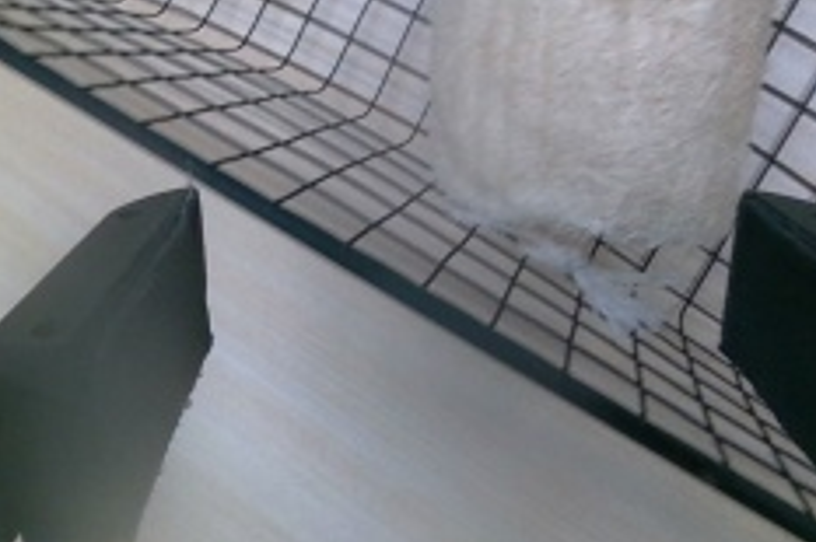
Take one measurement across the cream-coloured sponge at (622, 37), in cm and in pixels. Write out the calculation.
Physical span ≈ 5.8 cm
Opposite edges: (432, 4), (760, 61)
Apparent span = √((760 - 432)² + (61 - 4)²) = 333 px
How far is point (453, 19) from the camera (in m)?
0.139
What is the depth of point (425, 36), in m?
0.193
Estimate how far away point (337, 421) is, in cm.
20.7
